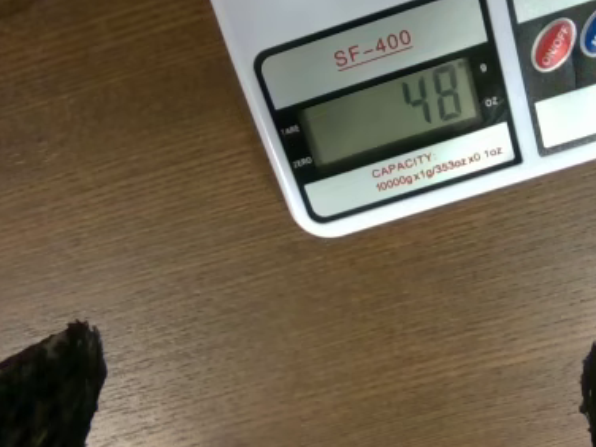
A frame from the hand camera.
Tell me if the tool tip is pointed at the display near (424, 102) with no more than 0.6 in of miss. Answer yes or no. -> no
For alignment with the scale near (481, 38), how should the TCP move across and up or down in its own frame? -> The alignment correction needed for the scale near (481, 38) in the gripper frame is 38 mm right and 44 mm up.
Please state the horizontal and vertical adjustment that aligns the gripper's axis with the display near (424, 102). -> The alignment correction needed for the display near (424, 102) in gripper coordinates is 22 mm right and 26 mm up.
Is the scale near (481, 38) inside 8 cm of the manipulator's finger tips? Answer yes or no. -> no
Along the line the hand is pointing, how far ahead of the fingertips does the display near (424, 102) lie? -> Along the gripper's pointing direction, the display near (424, 102) lies ahead of the fingertips by 77 mm.
